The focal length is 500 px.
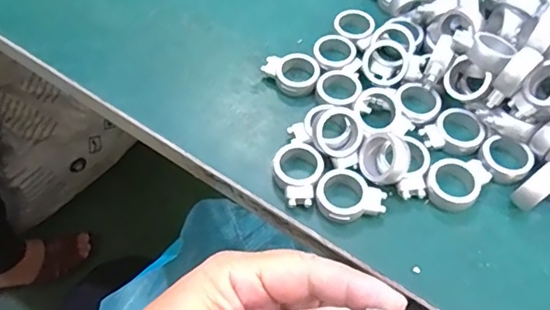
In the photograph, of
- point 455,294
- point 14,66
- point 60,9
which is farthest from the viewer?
point 14,66

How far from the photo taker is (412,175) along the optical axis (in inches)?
10.04

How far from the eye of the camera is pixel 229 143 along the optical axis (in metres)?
0.278

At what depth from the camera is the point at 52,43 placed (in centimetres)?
31.6

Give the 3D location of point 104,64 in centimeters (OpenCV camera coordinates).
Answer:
(-10.5, -5.6, 30.8)

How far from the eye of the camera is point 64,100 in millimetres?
901

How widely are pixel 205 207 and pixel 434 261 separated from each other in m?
0.186

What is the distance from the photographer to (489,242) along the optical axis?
245mm

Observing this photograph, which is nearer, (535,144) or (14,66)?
(535,144)

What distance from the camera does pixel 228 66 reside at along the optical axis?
30.6 cm

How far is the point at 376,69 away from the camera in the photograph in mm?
296

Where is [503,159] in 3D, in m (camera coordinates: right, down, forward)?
(0.123, 0.002, 0.274)

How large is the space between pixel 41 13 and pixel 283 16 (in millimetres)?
161

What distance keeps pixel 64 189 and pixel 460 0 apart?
83.6cm

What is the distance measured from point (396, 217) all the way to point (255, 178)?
0.244 ft

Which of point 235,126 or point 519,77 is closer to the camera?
point 519,77

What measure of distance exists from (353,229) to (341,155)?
0.038m

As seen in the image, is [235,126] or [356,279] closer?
[356,279]

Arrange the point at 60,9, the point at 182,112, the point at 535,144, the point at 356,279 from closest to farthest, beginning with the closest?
the point at 356,279
the point at 535,144
the point at 182,112
the point at 60,9

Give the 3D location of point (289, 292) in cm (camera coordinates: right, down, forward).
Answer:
(0.6, 5.7, 21.1)

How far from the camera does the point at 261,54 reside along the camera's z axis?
1.026 ft

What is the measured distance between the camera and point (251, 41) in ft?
1.038

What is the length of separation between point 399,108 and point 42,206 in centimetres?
83.2
